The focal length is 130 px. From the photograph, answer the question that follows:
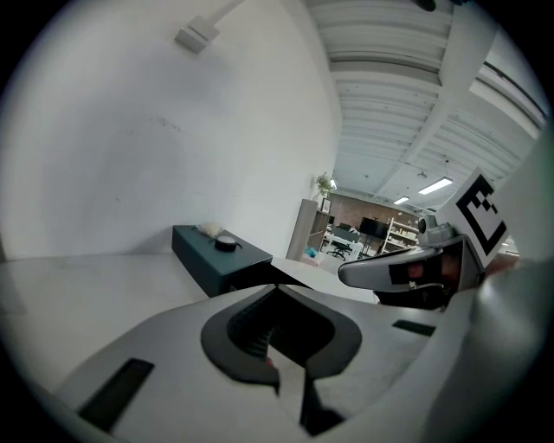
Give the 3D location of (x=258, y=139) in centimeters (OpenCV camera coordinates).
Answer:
(-6.8, -32.0, 45.6)

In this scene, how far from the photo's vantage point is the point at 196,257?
22.4 cm

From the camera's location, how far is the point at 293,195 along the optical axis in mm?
851

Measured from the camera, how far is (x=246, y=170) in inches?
18.12

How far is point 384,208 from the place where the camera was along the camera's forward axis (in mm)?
3723

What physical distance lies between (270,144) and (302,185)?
48.2 cm

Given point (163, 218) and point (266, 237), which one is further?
point (266, 237)

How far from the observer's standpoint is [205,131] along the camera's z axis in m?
0.29

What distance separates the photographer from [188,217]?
330 mm

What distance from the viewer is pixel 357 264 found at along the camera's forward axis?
116mm

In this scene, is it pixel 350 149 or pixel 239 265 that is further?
pixel 350 149

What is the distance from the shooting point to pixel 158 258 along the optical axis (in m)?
0.25

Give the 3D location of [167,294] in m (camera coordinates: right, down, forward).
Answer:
(-0.187, 0.126, 0.170)

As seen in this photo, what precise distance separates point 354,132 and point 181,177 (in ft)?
9.05

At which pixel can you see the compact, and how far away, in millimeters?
(226,242), 270 millimeters

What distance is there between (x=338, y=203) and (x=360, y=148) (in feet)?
7.58

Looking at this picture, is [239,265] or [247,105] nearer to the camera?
[239,265]

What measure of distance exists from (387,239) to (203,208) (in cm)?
496.0
